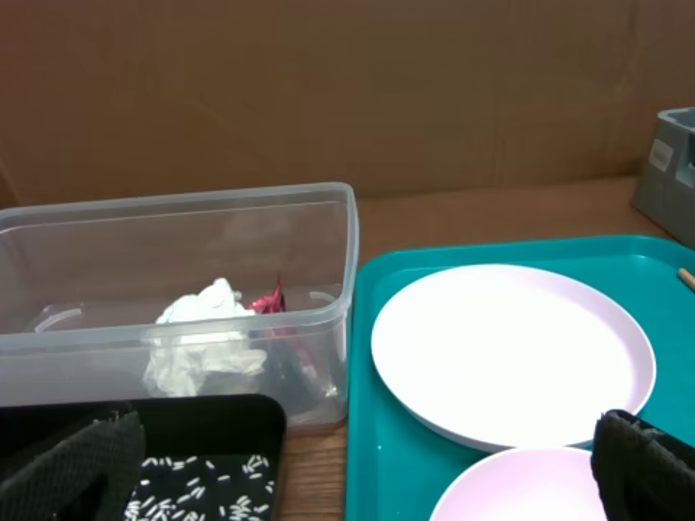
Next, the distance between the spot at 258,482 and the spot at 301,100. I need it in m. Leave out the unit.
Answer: 0.438
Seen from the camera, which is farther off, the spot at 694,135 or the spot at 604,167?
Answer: spot at 604,167
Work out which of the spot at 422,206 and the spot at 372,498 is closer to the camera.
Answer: spot at 372,498
